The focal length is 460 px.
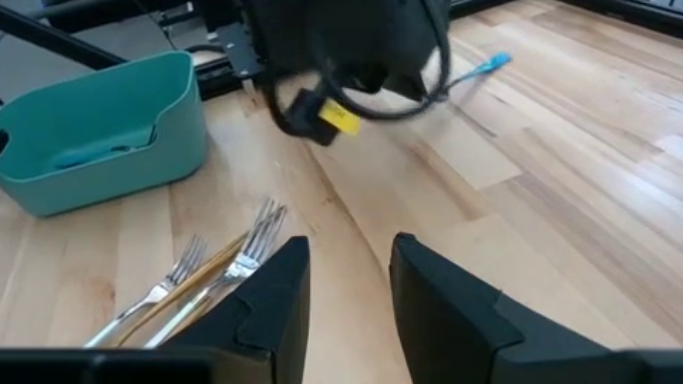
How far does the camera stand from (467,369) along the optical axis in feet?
0.228

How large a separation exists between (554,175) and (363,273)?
0.164 m

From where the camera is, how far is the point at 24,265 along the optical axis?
0.370 m

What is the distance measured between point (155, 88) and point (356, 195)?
272 millimetres

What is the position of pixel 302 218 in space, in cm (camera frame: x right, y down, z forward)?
(-3.1, 2.0, 36.1)

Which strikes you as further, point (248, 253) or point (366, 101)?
point (366, 101)

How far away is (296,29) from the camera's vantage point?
236mm

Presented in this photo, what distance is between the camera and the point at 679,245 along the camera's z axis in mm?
290

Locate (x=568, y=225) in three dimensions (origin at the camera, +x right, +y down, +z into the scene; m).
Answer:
(0.149, 0.022, 0.315)

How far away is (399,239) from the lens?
0.106 metres

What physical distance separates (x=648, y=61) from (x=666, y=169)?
0.169 m

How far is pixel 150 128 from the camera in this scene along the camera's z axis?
0.511 meters

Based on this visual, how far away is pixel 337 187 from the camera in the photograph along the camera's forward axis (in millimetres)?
384

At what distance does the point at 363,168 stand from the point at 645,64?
0.293m

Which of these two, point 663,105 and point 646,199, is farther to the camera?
point 663,105

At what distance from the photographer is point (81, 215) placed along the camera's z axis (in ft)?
1.353

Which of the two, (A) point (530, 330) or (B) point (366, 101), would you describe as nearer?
(A) point (530, 330)

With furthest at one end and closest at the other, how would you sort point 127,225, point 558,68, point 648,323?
point 558,68 > point 127,225 > point 648,323

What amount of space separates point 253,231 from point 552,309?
0.692 feet

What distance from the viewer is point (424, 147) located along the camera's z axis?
408 millimetres

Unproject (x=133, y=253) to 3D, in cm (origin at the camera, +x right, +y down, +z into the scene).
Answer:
(-16.7, 5.0, 36.2)

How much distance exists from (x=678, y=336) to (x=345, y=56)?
22.6cm

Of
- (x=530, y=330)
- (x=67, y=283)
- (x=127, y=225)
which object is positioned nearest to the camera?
(x=530, y=330)
